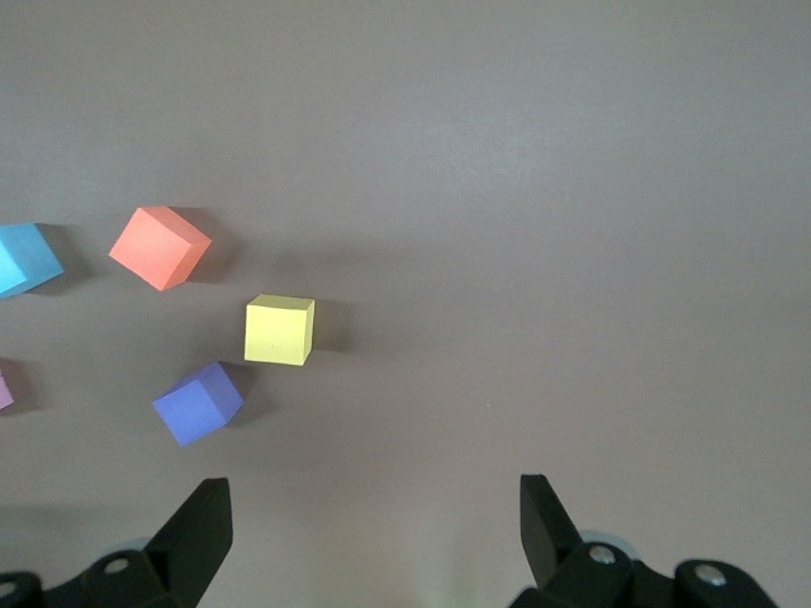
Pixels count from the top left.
Find the true width of the orange block at pixel (159, 246).
Answer:
Just about 78 mm.
Report the depth value at the yellow block at pixel (280, 322).
Answer:
507 mm, roughly.
How far is the yellow block at pixel (280, 322) located from the blue block at pixel (200, 404)?
Answer:
approx 130 mm
